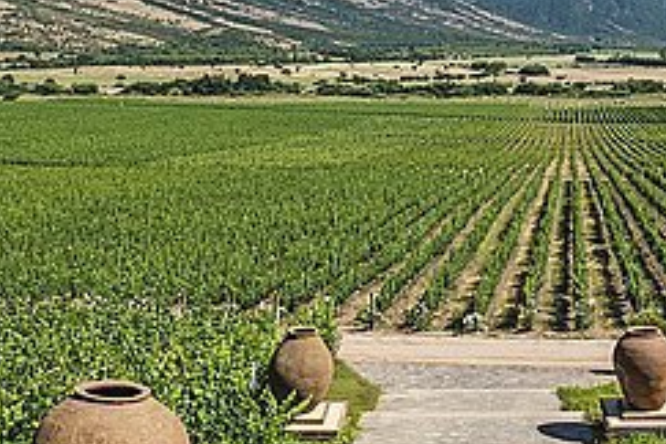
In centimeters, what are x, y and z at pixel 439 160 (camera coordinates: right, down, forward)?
(630, -361, 7009)

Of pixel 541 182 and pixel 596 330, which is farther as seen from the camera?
pixel 541 182

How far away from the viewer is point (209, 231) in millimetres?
41757

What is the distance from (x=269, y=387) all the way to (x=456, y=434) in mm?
2792

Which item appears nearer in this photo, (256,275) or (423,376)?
(423,376)

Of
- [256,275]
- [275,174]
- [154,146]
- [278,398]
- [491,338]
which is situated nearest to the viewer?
[278,398]

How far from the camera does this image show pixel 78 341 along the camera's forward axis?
57.0 feet

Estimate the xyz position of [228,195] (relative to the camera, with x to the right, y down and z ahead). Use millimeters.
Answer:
(-4355, -1139, 51925)

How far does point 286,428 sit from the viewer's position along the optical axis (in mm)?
16659

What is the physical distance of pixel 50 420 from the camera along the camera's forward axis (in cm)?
974

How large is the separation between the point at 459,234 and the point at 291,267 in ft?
34.9

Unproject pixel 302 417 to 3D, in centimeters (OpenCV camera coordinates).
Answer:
(-38, 270, 1696)

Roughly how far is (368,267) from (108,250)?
8122 millimetres

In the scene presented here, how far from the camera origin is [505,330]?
29682 mm

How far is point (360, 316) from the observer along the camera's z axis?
31140mm

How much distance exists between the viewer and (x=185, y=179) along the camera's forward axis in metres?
59.3

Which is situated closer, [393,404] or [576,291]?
[393,404]

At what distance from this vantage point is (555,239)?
1714 inches

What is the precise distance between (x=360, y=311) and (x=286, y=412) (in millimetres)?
15294

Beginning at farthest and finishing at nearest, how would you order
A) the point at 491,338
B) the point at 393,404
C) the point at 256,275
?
the point at 256,275 → the point at 491,338 → the point at 393,404

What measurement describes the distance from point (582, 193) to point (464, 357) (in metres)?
32.9

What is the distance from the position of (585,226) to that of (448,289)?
14.3m

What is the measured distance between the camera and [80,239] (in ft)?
132
